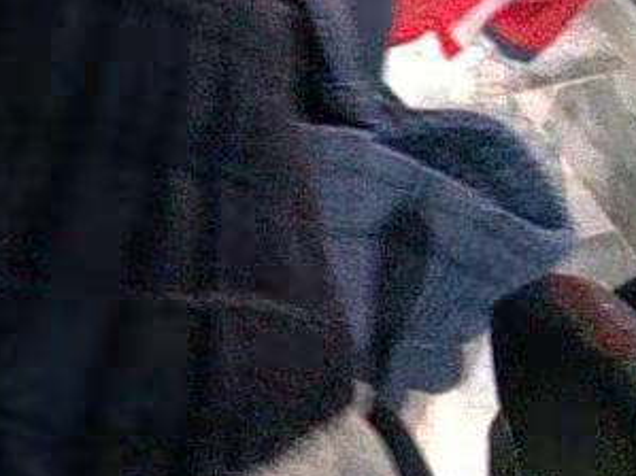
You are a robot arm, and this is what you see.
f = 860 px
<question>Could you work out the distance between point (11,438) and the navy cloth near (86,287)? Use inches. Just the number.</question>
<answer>0.5</answer>
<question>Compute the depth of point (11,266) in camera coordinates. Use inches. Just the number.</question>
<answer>2.3</answer>
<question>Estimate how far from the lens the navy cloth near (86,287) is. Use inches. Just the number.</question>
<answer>2.3</answer>
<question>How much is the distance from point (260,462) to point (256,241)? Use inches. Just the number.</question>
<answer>0.6</answer>
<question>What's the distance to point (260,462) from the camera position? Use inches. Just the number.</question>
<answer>2.5</answer>
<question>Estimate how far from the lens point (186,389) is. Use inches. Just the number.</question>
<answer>2.4</answer>
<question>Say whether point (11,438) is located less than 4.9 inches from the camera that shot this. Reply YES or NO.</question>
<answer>YES.</answer>
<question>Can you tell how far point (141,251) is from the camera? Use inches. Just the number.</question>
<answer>2.3</answer>
